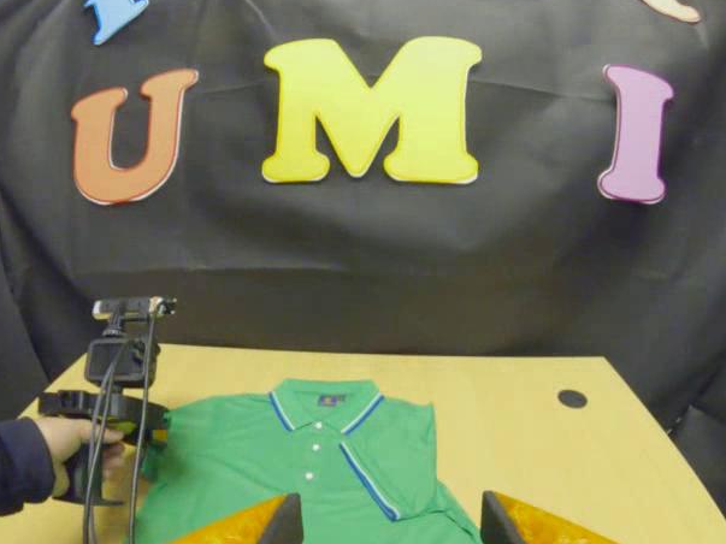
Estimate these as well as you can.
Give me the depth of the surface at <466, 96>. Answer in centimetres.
Maybe 57.6cm.

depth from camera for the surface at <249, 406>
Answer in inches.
Approximately 21.3in.

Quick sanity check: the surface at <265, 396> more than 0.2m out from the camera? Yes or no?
yes

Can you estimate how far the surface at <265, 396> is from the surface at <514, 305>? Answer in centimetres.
Approximately 47.0cm.

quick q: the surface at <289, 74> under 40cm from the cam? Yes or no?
no

